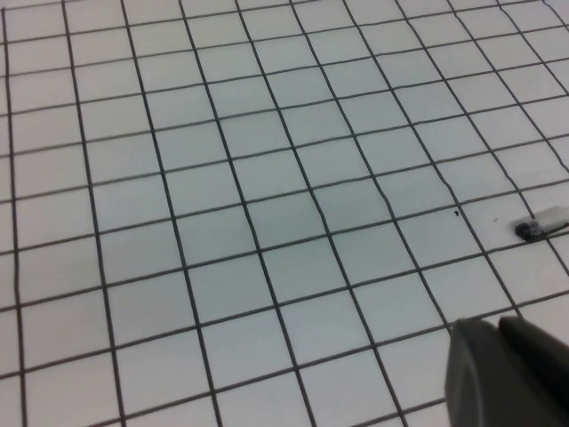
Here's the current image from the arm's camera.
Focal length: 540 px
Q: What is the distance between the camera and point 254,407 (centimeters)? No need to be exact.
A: 37 cm.
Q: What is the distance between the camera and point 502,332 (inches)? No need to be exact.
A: 4 in.
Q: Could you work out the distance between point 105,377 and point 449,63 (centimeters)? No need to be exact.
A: 47 cm.
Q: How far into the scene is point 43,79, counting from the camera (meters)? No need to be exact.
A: 0.53 m.
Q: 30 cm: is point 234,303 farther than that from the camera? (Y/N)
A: Y.
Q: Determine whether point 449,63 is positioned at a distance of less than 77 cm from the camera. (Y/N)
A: Y.
